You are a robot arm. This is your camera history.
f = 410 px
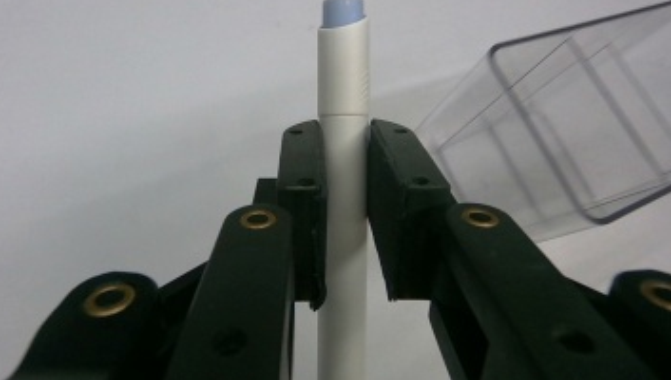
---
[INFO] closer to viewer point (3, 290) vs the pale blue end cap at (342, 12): The pale blue end cap at (342, 12)
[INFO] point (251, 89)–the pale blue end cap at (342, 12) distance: 135 mm
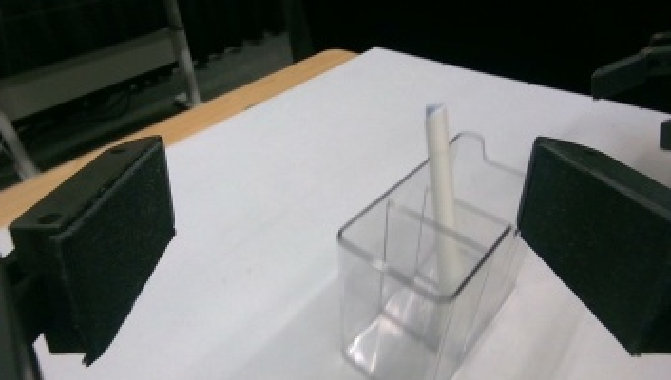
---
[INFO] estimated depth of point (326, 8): 1333 mm
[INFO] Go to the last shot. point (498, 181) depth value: 268 mm
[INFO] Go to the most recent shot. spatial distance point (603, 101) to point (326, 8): 1018 mm
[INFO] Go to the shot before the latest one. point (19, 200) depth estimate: 173 mm
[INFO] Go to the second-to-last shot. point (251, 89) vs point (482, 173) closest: Point (482, 173)
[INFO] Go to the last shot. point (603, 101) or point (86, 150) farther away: Point (86, 150)
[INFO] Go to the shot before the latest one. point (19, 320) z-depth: 160 mm
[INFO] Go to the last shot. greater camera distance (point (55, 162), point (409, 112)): Point (55, 162)
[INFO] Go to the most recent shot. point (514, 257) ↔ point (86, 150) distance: 1942 mm
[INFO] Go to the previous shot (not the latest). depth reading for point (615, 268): 239 mm
